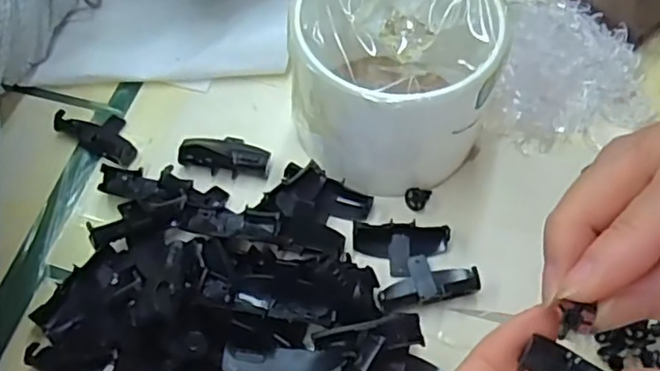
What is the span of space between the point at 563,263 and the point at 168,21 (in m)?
0.236

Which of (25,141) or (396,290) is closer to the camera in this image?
(396,290)

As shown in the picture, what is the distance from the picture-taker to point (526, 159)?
0.303 meters

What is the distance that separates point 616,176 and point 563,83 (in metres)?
0.153

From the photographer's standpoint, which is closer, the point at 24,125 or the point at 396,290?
the point at 396,290

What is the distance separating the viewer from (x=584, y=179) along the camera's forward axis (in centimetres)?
17.9

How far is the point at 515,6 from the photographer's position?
0.333m

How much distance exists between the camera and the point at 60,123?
301mm

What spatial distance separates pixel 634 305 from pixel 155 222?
0.594 feet

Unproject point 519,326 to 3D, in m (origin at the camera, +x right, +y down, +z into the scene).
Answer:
(0.055, 0.041, 0.183)

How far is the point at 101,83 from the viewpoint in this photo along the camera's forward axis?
320 mm

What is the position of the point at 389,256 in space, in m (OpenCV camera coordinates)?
(0.026, 0.031, 0.277)

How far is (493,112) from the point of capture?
30.9cm

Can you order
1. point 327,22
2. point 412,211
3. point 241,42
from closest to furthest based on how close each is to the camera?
point 327,22 → point 412,211 → point 241,42

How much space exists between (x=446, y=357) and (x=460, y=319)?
0.056 feet

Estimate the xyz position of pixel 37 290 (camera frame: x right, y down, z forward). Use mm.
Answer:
(-125, 45, 271)

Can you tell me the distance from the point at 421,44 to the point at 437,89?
2.8 cm

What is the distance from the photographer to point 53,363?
0.250 m

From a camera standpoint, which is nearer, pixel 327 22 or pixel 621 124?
pixel 327 22

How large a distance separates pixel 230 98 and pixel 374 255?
110 millimetres

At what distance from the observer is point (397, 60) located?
0.805ft

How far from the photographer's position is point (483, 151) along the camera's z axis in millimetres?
304

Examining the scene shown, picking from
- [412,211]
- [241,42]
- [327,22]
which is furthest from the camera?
[241,42]
